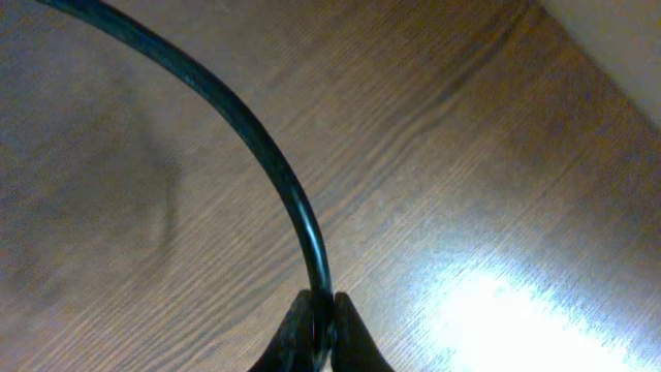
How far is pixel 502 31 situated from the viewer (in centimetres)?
21.9

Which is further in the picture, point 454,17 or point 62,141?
point 454,17

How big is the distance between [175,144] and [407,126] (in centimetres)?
14.2

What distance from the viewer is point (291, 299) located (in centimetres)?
20.2

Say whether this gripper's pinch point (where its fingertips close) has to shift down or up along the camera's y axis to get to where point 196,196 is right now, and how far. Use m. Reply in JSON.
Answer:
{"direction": "up", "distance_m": 0.028}

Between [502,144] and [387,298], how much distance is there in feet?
0.404

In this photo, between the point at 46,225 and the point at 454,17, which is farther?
the point at 454,17

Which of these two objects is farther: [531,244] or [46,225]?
[531,244]

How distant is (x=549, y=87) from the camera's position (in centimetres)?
22.1

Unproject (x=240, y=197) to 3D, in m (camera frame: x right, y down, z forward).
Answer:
(-0.052, 0.008, 0.201)

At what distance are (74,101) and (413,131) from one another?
0.203m

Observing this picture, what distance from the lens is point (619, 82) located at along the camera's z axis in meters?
0.224

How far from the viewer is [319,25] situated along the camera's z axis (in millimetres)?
208

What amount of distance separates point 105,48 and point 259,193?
0.125 meters

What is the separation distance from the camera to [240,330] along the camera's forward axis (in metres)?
0.199

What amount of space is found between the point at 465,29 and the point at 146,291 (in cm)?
25.6

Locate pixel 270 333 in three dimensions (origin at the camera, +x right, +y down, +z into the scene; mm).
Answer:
(-34, 89, 200)

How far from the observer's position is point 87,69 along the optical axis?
0.641 feet

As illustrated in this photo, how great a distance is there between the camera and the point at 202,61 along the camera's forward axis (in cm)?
20.1

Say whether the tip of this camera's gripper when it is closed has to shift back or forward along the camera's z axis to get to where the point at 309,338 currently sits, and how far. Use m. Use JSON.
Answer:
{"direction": "back", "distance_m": 0.028}

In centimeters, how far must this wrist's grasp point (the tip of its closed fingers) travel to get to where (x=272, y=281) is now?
11.4

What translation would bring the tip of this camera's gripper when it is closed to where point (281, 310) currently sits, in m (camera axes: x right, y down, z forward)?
(-0.028, 0.040, 0.107)

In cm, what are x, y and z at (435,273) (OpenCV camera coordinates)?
(6.8, 5.5, 21.0)

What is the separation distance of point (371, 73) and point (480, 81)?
0.237ft

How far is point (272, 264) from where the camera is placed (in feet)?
0.661
